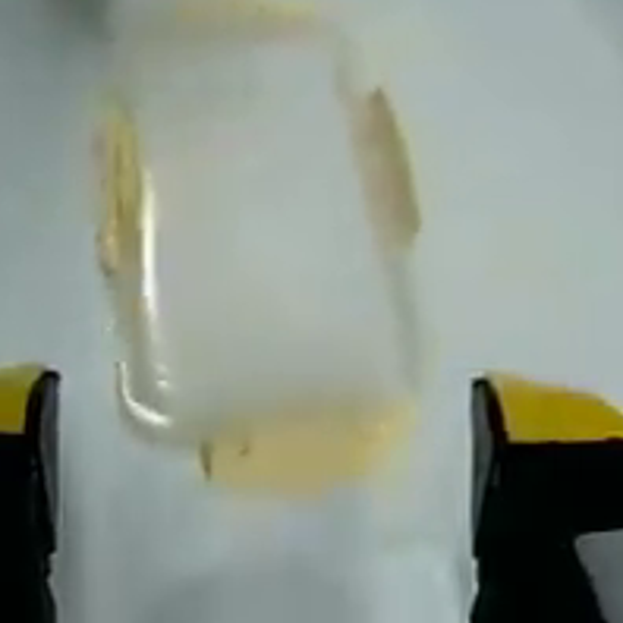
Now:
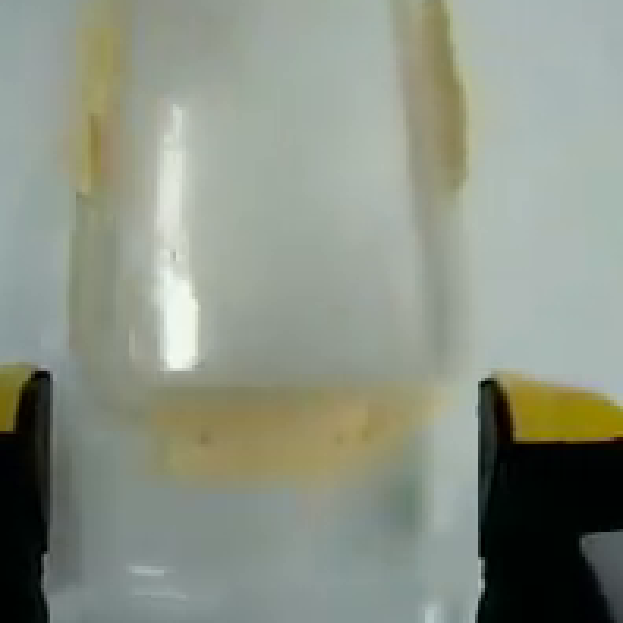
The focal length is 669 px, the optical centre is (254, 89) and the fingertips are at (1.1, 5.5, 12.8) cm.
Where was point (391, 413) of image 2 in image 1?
[377, 427]
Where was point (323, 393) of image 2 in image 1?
[314, 412]
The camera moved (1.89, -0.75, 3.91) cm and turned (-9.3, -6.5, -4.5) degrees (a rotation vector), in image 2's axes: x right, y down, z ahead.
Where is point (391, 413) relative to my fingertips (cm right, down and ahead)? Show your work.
In image 1: (377, 427)
Lens distortion: too large to triangulate
Depth ≈ 16.3 cm
Right of the camera ≈ 3.7 cm
Down from the camera ≈ 8.8 cm
Offset = (right, down, depth) - fingertips = (3.7, 8.8, 16.3) - (1.1, 5.5, 12.8) = (2.6, 3.3, 3.5) cm
Between the fingers? no
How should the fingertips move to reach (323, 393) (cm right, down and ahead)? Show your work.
In image 1: (314, 412)
Lens distortion: too large to triangulate
Depth ≈ 16.4 cm
Right of the camera ≈ 1.8 cm
Down from the camera ≈ 8.1 cm
Offset = (right, down, depth) - fingertips = (1.8, 8.1, 16.4) - (1.1, 5.5, 12.8) = (0.7, 2.6, 3.6) cm
Between the fingers? no
